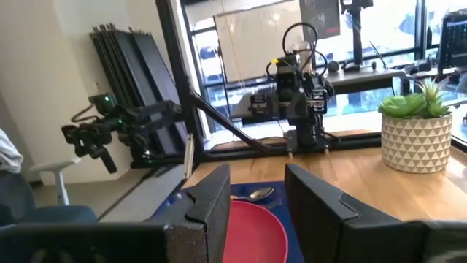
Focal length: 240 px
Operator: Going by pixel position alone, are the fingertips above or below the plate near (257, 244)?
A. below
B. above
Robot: B
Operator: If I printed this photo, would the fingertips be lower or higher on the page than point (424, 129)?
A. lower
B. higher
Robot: A
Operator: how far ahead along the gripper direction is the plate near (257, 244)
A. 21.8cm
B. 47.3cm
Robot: A
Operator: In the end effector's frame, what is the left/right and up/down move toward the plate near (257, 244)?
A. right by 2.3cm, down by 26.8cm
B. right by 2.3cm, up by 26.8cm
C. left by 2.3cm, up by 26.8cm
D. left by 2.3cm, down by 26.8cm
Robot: A
